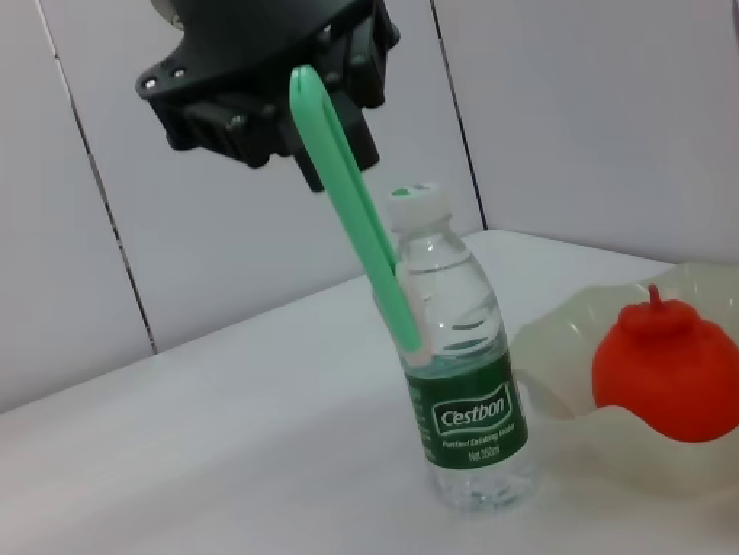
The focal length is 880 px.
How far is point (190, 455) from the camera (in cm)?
64.0
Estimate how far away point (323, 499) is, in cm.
53.4
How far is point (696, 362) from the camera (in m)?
0.48
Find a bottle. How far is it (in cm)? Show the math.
Pixel: (463, 394)
Endpoints: (415, 185), (491, 507)
Size in pixels = √((491 - 415)² + (507 - 185)²) = 331 px
Real size ≈ 17.7 cm
Distance from the camera = focal length × real size / size in pixels = 880 × 17.7 / 331 = 47.1 cm
